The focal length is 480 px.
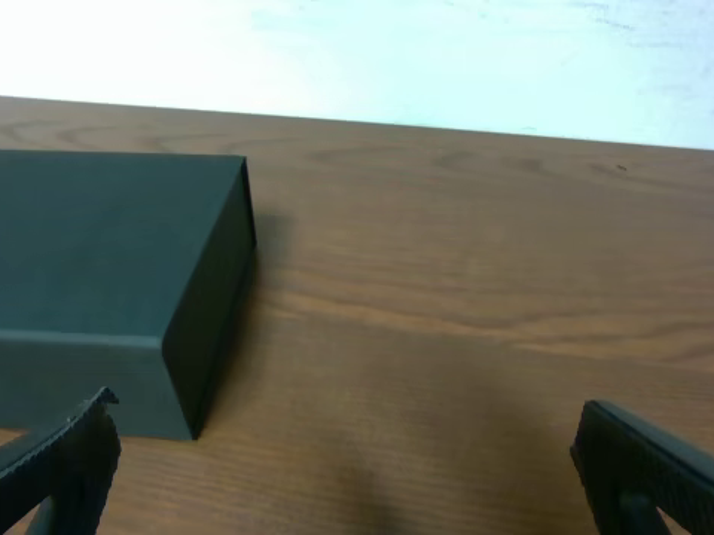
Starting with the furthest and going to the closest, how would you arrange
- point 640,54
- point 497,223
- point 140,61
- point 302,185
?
point 140,61 > point 640,54 > point 302,185 > point 497,223

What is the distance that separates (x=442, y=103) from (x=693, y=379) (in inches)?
15.48

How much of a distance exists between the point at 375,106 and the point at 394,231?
23.8 cm

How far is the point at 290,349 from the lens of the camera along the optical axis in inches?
12.23

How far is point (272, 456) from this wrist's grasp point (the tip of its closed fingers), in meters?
0.175

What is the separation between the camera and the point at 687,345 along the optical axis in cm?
32.1

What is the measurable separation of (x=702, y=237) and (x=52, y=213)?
0.497m

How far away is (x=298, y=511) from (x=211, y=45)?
538mm

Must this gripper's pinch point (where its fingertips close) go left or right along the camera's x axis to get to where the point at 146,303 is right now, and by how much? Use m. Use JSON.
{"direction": "left", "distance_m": 0.097}

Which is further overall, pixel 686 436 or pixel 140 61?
pixel 140 61

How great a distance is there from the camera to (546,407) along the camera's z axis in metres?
0.281

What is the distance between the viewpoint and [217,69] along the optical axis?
1.940ft

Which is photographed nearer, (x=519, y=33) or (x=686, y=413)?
(x=686, y=413)

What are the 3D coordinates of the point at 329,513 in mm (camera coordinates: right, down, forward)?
(-13, 118, 230)

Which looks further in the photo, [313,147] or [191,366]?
[313,147]

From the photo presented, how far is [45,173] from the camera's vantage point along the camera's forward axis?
0.318 meters

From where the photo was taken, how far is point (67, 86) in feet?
2.106

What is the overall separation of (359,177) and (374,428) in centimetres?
28.4

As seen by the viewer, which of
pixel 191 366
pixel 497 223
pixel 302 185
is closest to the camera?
pixel 191 366

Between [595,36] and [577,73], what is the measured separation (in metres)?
0.039

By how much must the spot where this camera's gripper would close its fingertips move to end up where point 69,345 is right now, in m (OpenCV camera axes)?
(-0.125, 0.000, 0.115)

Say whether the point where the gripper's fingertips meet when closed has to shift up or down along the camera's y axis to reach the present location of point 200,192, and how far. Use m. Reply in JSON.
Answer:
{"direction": "up", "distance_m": 0.082}

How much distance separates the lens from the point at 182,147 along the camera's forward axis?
0.536 meters

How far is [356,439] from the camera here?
26.2 cm

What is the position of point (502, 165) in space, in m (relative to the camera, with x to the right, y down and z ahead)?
(0.153, -0.108, 0.512)

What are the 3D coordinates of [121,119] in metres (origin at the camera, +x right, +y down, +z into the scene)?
(-0.299, -0.188, 0.598)

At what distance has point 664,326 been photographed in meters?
0.334
